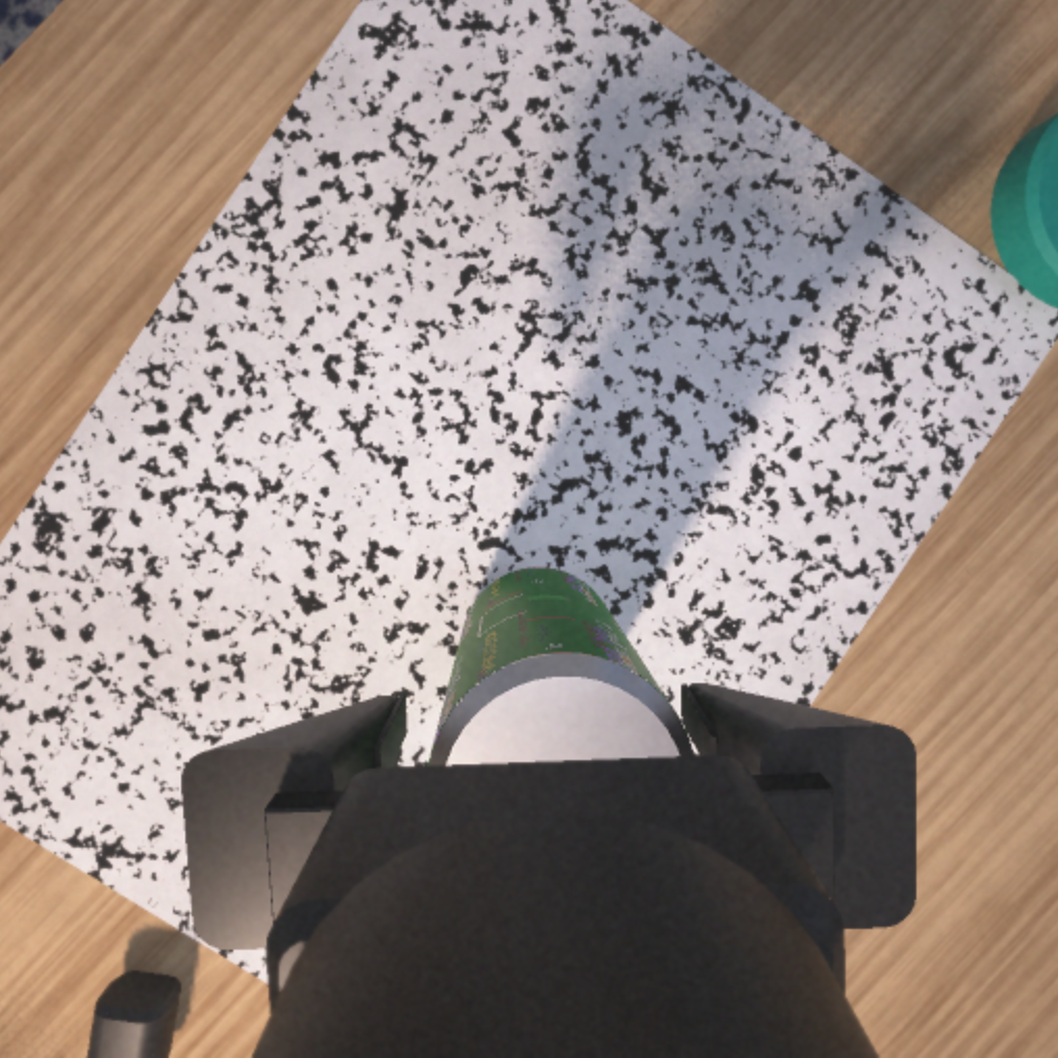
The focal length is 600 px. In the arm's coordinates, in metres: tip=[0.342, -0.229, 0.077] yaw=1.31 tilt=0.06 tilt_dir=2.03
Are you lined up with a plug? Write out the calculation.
Plug: pixel (136, 1017)
Going straight down, the gripper lands at: (530, 620)
Gap right in the picture ≈ -0.166 m
Gap up in the picture ≈ -0.148 m
Picture right, in the arm's axes = (cos(yaw), sin(yaw)) = (cos(1.31), sin(1.31)) = (0.258, 0.966)
Picture up, in the arm's axes = (-sin(yaw), cos(yaw)) = (-0.966, 0.258)
Move = gap right × picture right + gap up × picture up = -0.166 × (0.258, 0.966) + (-0.148) × (-0.966, 0.258) = (0.100, -0.199) m
Goal = tip + move = (0.342, -0.229) + (0.100, -0.199) = (0.442, -0.428) m
Length of the move = √(0.100² + (-0.199)²) = 0.223 m
Lined up (within 0.02 m)? 0.223 ≥ 0.02, so no
